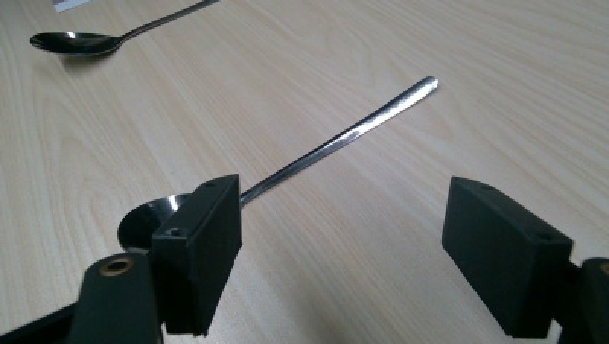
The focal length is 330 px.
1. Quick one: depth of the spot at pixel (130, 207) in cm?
16.9 centimeters
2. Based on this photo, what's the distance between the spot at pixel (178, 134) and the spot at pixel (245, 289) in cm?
10.0 centimeters
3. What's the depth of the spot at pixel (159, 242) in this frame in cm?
6.6 centimeters
